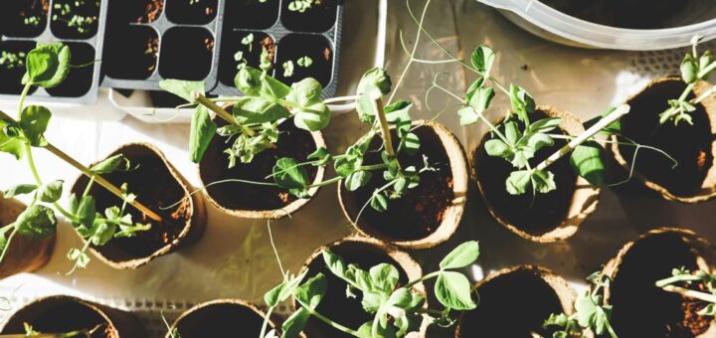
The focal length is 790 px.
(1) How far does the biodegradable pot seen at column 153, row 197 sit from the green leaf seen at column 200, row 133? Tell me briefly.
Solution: roughly 5.2 inches
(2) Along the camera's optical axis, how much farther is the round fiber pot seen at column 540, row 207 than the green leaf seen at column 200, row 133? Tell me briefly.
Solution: By about 4.0 inches.
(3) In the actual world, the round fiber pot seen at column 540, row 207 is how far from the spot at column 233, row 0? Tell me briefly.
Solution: approx 9.6 inches
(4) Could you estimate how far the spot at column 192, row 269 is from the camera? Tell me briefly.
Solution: Roughly 21.5 inches from the viewpoint.
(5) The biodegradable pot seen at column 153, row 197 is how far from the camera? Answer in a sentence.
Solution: It's 20.8 inches away.
